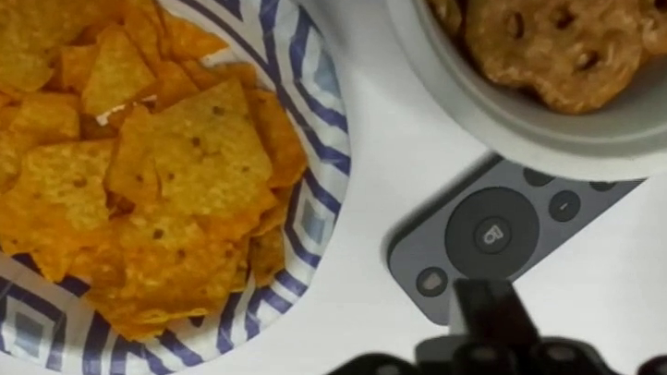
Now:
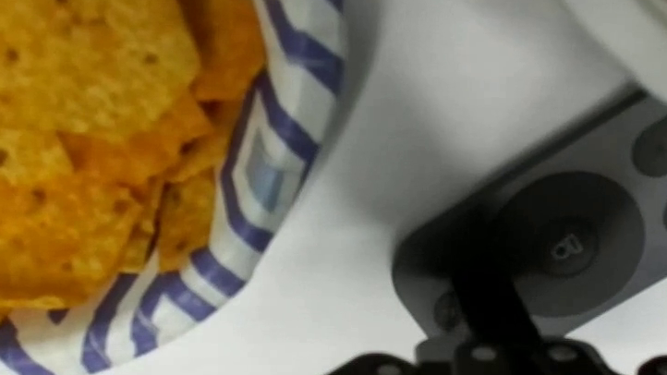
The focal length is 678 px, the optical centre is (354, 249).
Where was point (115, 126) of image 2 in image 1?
[225, 207]
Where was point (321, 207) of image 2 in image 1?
[339, 242]
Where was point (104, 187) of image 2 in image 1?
[219, 244]
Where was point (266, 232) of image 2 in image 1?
[318, 256]
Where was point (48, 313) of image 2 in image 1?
[191, 321]
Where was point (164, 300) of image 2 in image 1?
[262, 303]
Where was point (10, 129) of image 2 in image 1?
[165, 217]
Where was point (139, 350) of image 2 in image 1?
[249, 335]
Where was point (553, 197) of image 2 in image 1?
[478, 218]
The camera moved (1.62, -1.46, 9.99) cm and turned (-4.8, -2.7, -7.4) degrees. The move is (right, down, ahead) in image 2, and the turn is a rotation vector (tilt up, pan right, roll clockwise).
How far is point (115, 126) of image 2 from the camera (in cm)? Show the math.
Match in image 1: (225, 207)
Lens distortion: small
With the camera's turn undone = (225, 207) rotated by (4.8, 2.7, 7.4) degrees = (267, 136)
Disparity in x = 267 - 115 = 152 px
Pixels from centre = 267 - 354 = -87 px
Depth = (focal length * move right - pixels from centre * move ahead) / disparity = (678 * 1.62 - (-87) * 9.99) / 152 = (1098.36 - (-869.13)) / 152 = 1967.49 / 152 = 12.9 cm
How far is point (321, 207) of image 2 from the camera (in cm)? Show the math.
Match in image 1: (339, 242)
Lens distortion: small
With the camera's turn undone = (339, 242) rotated by (4.8, 2.7, 7.4) degrees = (376, 185)
Disparity in x = 376 - 321 = 55 px
Pixels from centre = 376 - 354 = 22 px
Depth = (focal length * move right - pixels from centre * move ahead) / disparity = (678 * 1.62 - 22 * 9.99) / 55 = (1098.36 - 219.78) / 55 = 878.58 / 55 = 16.0 cm
